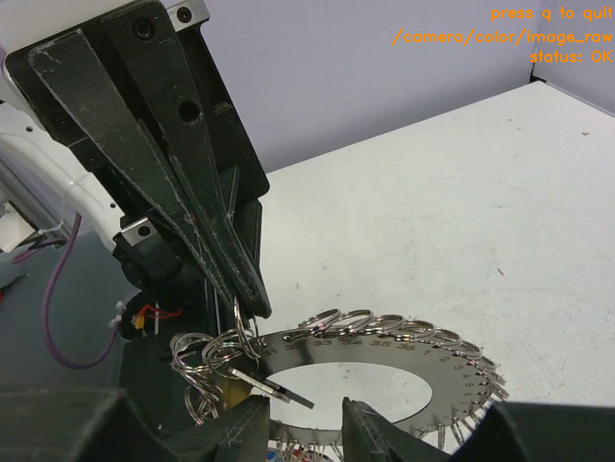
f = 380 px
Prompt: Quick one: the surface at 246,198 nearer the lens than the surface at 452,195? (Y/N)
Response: Y

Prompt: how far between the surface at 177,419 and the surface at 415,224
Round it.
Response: Around 40 cm, point to point.

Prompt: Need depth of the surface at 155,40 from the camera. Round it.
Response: Somewhere near 13 cm.

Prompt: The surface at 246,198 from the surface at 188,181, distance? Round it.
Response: About 5 cm apart.

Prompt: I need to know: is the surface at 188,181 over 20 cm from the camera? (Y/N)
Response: N

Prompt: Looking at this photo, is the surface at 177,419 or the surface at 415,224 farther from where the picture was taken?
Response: Probably the surface at 415,224.

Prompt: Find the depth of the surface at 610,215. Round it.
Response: Depth: 47 cm.

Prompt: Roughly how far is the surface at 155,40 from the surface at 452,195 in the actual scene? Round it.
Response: Estimated: 52 cm.

